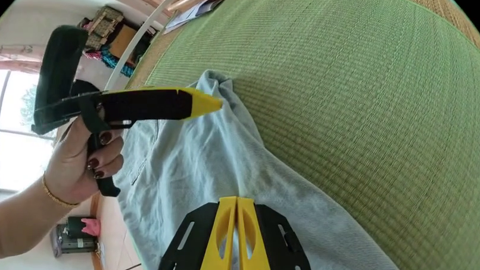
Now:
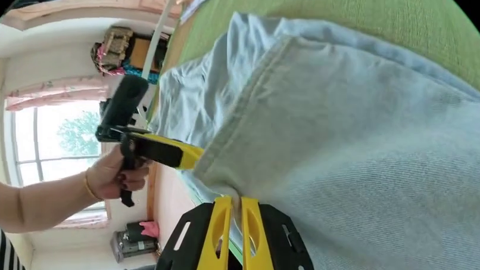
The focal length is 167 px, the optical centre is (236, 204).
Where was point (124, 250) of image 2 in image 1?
[63, 245]
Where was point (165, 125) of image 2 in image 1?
hidden
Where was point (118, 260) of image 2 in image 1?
[56, 256]
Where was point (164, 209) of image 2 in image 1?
[108, 209]
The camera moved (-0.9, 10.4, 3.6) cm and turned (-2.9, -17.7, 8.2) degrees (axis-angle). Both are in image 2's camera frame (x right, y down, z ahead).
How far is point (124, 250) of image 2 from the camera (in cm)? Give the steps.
In image 1: (63, 245)
Lens distortion: too large to triangulate
Depth ≈ 299.7 cm
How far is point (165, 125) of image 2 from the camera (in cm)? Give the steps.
In image 1: hidden, so can't triangulate
Depth ≈ 42.7 cm
